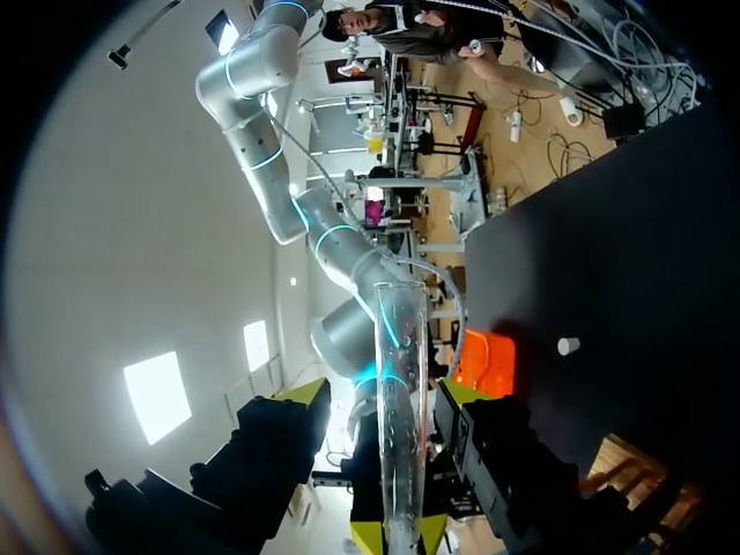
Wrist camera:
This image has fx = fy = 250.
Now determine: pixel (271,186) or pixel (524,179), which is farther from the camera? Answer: pixel (524,179)
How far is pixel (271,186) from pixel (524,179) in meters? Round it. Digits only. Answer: 1.5
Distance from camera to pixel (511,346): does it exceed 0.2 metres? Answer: yes
